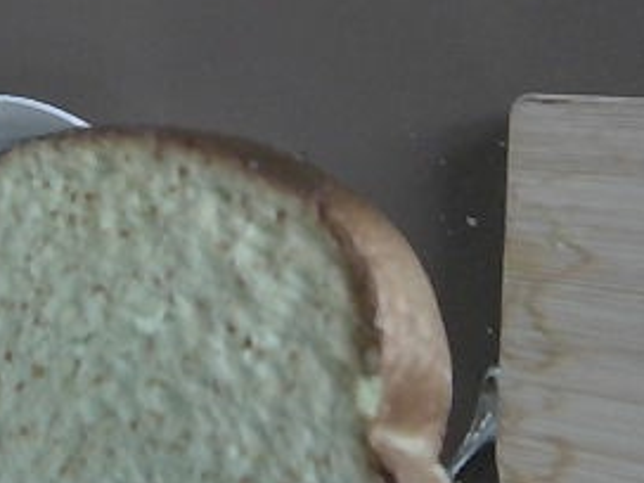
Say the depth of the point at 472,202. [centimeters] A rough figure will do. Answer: Relative to the camera, the point at 472,202 sits at a depth of 28 cm.
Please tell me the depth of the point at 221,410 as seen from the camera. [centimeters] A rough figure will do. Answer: Relative to the camera, the point at 221,410 sits at a depth of 16 cm.
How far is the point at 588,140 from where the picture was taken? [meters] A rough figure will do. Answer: The camera sees the point at 588,140 at a depth of 0.24 m.
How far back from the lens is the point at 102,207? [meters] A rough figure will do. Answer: The depth of the point at 102,207 is 0.18 m.
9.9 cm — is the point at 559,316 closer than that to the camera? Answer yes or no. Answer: No
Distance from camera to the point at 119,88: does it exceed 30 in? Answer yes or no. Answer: No
